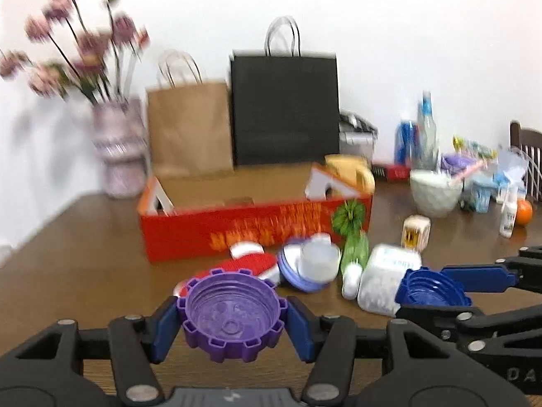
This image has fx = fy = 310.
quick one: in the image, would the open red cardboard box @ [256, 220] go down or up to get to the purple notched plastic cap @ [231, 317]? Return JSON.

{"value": "down"}

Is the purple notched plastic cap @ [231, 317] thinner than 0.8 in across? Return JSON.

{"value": false}

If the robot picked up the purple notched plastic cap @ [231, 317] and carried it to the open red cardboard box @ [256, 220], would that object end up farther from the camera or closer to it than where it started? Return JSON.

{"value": "farther"}

